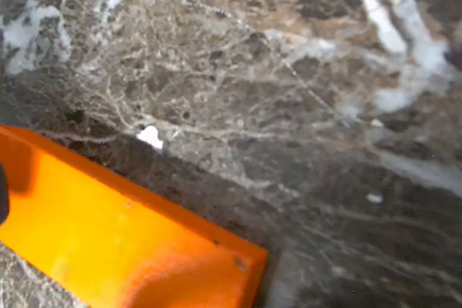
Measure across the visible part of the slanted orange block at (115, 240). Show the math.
Real span ≈ 3.1 cm
Opposite edges: (84, 301), (143, 188)
Span in pixels = √((143 - 84)² + (301 - 188)²) = 127 px
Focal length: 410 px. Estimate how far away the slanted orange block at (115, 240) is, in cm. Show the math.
Depth = focal length × real span / span in pixels = 410 × 3.1 / 127 = 10.0 cm
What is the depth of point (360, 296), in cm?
9.1
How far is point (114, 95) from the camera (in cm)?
12.7
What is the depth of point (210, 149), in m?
0.111
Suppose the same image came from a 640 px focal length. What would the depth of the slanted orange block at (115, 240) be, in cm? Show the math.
Depth = focal length × real span / span in pixels = 640 × 3.1 / 127 = 15.6 cm
